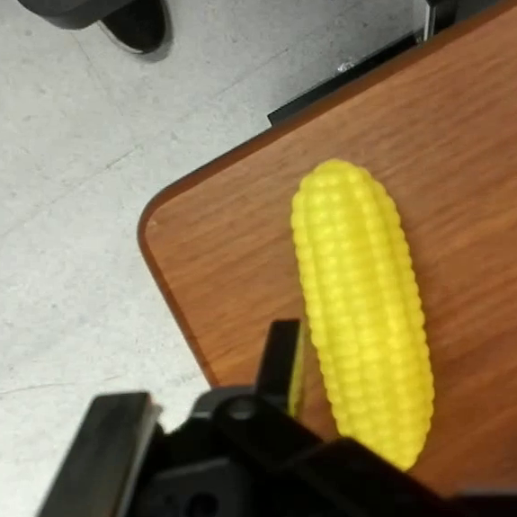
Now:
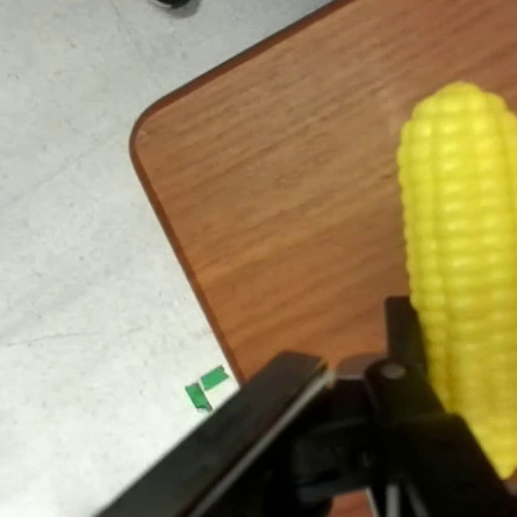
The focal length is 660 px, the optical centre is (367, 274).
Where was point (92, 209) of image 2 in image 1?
[64, 255]
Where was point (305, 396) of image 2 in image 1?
on the gripper
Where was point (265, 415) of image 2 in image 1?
on the gripper
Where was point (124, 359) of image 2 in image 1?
hidden
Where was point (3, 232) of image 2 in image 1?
out of view
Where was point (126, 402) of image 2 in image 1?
hidden
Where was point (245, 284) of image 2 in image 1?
hidden
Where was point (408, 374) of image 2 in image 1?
on the gripper
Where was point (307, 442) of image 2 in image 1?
on the gripper
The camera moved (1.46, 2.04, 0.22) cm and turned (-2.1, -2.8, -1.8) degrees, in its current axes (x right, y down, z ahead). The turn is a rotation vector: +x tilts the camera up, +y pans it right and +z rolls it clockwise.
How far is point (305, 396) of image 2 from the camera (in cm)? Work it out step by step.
Same point in image 1: it moves with the camera, so can't triangulate
Depth: about 11.7 cm
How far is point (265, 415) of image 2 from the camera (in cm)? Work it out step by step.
Same point in image 1: it moves with the camera, so can't triangulate
Depth: about 11.1 cm
